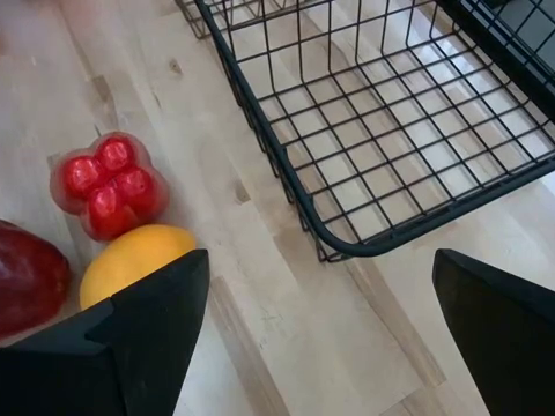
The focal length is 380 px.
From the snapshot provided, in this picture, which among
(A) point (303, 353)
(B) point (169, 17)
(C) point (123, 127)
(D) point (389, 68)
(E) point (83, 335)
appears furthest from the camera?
(B) point (169, 17)

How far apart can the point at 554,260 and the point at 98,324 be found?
317 mm

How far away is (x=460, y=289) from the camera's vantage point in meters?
0.091

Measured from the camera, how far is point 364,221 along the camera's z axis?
287 mm

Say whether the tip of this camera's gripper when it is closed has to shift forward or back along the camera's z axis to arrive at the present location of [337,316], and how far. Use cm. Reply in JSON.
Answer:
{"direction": "forward", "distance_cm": 15.0}

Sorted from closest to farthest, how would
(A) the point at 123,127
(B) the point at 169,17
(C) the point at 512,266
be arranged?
(C) the point at 512,266, (A) the point at 123,127, (B) the point at 169,17

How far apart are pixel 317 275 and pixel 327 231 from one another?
4.87 inches

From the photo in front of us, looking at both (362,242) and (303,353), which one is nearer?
(303,353)

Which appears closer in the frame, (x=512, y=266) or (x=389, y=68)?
(x=512, y=266)

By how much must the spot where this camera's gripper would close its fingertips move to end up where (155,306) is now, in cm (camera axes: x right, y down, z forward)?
(-4.0, 0.1, -3.4)

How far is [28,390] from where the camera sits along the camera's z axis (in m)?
0.044

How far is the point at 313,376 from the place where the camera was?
0.801ft

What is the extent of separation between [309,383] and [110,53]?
332mm

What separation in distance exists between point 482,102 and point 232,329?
0.290 m

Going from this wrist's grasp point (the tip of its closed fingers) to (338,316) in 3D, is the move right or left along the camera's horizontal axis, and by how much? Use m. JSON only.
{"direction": "right", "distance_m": 0.026}

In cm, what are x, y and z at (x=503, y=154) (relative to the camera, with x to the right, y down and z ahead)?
(19.2, -4.6, 30.9)

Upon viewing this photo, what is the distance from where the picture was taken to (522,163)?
1.003 feet

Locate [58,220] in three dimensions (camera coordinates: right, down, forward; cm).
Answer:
(-16.4, 0.9, 29.0)

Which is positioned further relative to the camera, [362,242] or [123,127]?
[123,127]

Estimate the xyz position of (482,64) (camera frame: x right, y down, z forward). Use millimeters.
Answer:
(197, -138, 349)

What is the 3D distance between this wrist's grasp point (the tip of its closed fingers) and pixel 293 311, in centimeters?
16.2

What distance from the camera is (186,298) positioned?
89mm

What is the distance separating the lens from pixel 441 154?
1.020 feet

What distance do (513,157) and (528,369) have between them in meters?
0.292

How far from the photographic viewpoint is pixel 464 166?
0.305m

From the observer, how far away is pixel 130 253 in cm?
22.4

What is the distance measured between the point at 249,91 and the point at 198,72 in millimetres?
188
